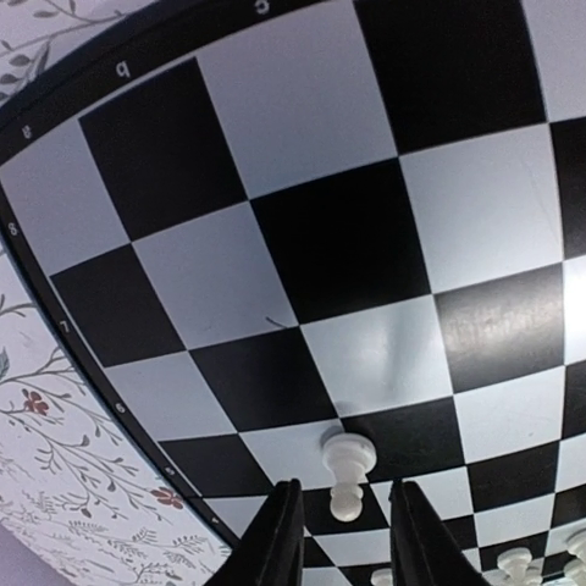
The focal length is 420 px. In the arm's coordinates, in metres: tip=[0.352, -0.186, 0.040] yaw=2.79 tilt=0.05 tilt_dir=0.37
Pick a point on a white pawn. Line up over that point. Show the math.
White pawn: pixel (347, 452)
Where the gripper would land: (349, 461)
Error right in the picture ~ -0.001 m
Error up in the picture ~ -0.001 m
Picture right, in the arm's axes = (cos(yaw), sin(yaw)) = (cos(2.79), sin(2.79)) = (-0.939, 0.344)
Picture up, in the arm's axes = (-sin(yaw), cos(yaw)) = (-0.344, -0.939)
Move = error right * picture right + error up * picture up = -0.001 * (-0.939, 0.344) + (-0.001) * (-0.344, -0.939) = (0.001, 0.001) m
Goal = tip + move = (0.352, -0.186) + (0.001, 0.001) = (0.353, -0.185) m
Distance to move = sqrt(0.001**2 + 0.001**2) = 0.001 m
Lined up before moving (within 0.02 m)? 0.001 < 0.02, so yes
